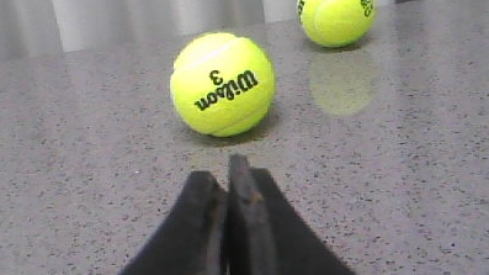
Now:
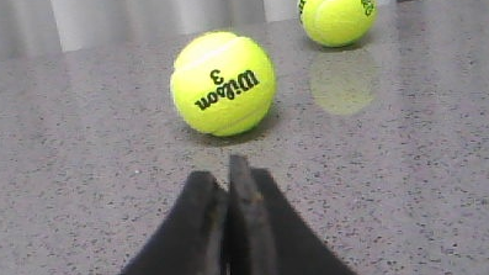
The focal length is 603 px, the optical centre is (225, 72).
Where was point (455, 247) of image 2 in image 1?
[453, 246]
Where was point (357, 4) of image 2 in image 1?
[357, 4]
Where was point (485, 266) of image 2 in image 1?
[483, 266]
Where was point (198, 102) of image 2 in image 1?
[198, 103]
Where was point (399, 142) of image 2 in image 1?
[398, 142]
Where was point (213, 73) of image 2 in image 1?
[213, 73]
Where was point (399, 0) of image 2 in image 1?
[398, 1]
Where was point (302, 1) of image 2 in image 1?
[301, 2]
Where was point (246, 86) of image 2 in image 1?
[246, 87]
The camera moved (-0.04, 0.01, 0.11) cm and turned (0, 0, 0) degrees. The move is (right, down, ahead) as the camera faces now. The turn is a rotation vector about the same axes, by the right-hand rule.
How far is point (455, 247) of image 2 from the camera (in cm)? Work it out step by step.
In image 1: (453, 246)
Lens distortion: small
Without the rotation = (453, 246) rotated by (0, 0, 0) degrees = (453, 246)
Disparity in x = 453 - 455 = -2 px, too small to triangulate
Depth ≈ 25.7 cm
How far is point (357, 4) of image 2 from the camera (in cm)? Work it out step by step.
In image 1: (357, 4)
Lens distortion: small
Without the rotation = (357, 4) rotated by (0, 0, 0) degrees = (357, 4)
Disparity in x = 357 - 357 = 0 px, too small to triangulate
Depth ≈ 51.1 cm
